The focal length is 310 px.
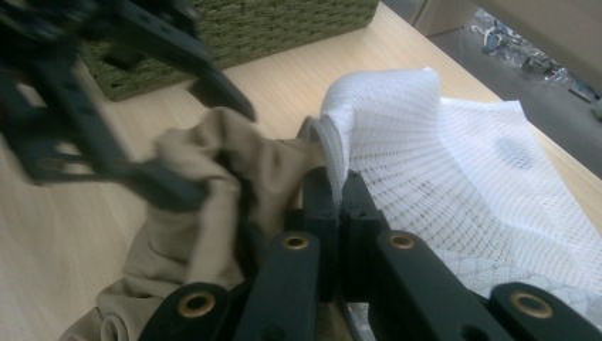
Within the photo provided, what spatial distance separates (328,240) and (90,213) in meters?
0.229

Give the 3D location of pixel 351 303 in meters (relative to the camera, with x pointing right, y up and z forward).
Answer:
(0.014, -0.036, 0.084)

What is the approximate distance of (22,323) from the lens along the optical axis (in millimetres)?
191

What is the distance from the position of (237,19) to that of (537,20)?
4.908 ft

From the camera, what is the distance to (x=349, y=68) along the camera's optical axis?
39.3 centimetres

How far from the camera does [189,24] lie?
0.174 meters

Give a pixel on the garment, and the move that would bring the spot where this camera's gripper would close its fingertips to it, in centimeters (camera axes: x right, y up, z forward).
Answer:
(213, 185), offset (-5.4, -0.1, 4.7)

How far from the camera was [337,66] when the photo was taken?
392 millimetres

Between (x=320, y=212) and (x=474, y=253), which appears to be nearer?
(x=320, y=212)

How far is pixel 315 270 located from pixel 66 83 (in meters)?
0.119

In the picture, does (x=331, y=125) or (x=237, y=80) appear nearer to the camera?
(x=331, y=125)

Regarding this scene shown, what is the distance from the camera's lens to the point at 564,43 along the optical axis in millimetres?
1260

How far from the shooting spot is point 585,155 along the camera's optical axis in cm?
157.7

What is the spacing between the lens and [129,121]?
286 millimetres

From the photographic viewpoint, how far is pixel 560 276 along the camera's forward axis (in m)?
0.258

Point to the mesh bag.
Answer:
[453, 155]

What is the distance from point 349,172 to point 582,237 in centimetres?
31.5

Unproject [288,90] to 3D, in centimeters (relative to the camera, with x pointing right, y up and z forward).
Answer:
(-1.3, 9.1, 35.0)

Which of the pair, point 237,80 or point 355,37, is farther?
point 355,37
